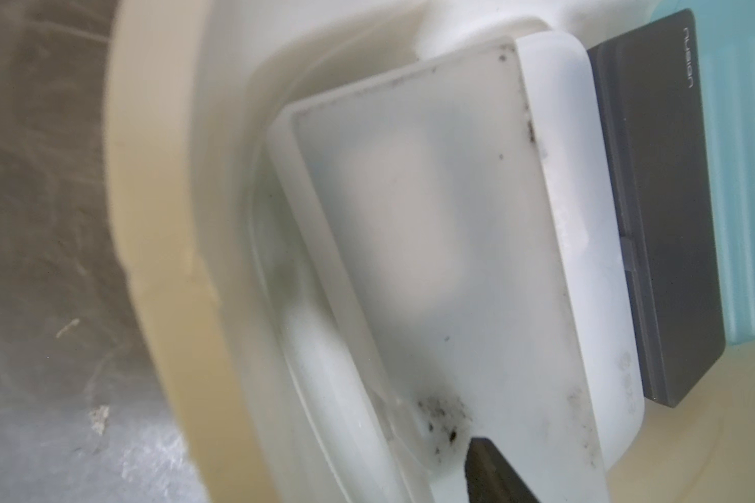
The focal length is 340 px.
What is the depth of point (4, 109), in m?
0.092
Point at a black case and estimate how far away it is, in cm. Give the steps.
Position in the image: (646, 64)
Edges: (640, 28), (697, 380)
Apparent size = sqrt((697 - 640)^2 + (380 - 28)^2) = 357 px
Actual size: about 18.5 cm
Distance from the camera = focal length * actual size / apparent size = 340 * 18.5 / 357 = 17.6 cm
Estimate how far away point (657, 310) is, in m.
0.184
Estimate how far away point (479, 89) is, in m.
0.096
